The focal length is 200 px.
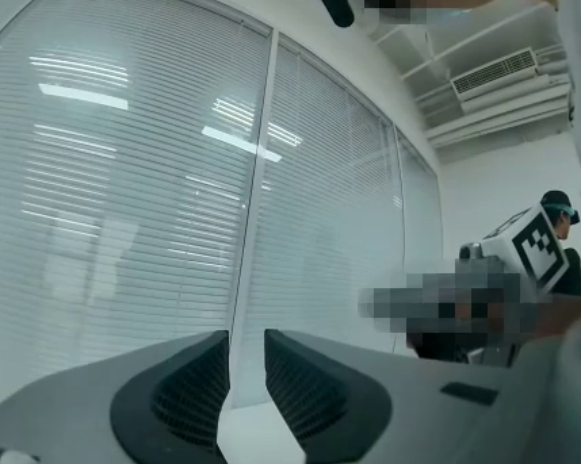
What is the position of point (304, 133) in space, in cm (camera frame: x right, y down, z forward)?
(7.0, -42.7, 85.1)

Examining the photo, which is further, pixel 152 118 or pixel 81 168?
pixel 152 118

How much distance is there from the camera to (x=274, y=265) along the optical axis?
683mm

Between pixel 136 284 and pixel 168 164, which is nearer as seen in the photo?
pixel 136 284

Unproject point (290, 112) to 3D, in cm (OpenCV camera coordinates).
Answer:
(1.7, -51.0, 81.7)

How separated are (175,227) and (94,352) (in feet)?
1.326

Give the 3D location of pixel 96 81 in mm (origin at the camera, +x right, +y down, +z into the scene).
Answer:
(-533, -457, 342)

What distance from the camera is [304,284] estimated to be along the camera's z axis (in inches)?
29.86

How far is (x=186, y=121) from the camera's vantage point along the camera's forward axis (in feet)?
1.733

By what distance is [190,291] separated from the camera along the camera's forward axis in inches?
19.88

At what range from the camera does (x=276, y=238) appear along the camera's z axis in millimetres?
700

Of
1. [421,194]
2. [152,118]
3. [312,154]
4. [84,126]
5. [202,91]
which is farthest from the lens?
[421,194]

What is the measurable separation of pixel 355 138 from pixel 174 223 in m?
1.055

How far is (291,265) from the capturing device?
0.731 metres

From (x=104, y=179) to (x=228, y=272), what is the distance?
1.431ft

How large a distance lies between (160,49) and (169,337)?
0.952m

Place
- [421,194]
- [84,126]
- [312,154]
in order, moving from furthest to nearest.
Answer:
[421,194] → [312,154] → [84,126]

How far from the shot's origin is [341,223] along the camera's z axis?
0.928 meters

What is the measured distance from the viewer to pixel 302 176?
2.656ft

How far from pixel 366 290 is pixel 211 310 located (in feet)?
2.493

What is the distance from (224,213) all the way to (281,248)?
0.763 feet

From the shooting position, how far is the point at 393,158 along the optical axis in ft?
4.577
